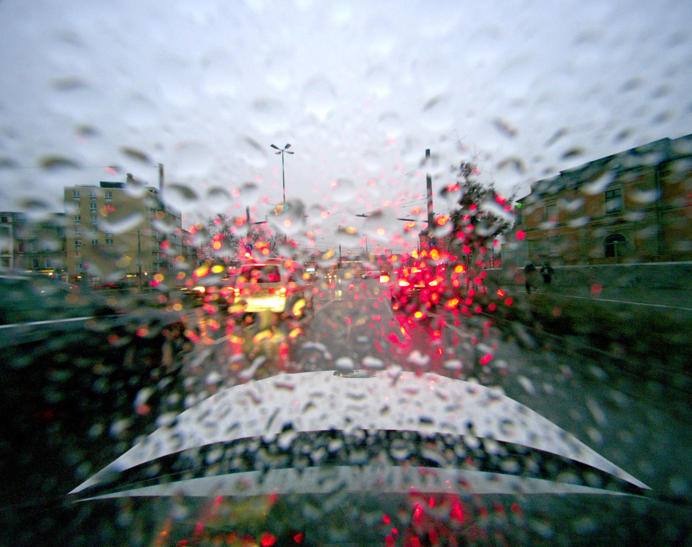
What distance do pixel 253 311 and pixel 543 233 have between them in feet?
131

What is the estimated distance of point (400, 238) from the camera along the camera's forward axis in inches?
798

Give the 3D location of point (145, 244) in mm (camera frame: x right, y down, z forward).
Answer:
(-48549, -6373, 61273)

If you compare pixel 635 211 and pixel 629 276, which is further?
pixel 635 211

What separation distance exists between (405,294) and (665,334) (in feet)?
26.9

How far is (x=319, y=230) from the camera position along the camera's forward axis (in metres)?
19.9

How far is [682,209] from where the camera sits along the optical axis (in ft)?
79.7

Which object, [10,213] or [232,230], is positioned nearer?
[232,230]

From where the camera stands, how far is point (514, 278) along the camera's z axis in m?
21.4

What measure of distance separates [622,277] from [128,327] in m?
21.7

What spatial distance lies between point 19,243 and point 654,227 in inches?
4173

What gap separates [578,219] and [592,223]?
148 cm

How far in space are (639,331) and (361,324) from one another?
573cm

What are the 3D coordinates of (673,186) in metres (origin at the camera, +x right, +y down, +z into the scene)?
(30.81, -8.09, 24.72)

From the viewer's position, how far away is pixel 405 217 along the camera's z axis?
19941 mm

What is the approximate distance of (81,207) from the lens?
5828cm

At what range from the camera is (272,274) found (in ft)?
28.8

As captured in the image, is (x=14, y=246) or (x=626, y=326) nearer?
(x=626, y=326)

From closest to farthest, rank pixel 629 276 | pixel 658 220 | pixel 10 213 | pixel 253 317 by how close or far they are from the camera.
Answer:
pixel 253 317
pixel 629 276
pixel 658 220
pixel 10 213

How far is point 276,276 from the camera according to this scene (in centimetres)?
876

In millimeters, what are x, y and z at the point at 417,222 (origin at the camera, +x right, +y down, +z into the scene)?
(5128, -3732, 19871)

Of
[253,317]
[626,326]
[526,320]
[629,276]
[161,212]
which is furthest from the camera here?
[629,276]

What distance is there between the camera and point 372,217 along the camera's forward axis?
19.8 metres
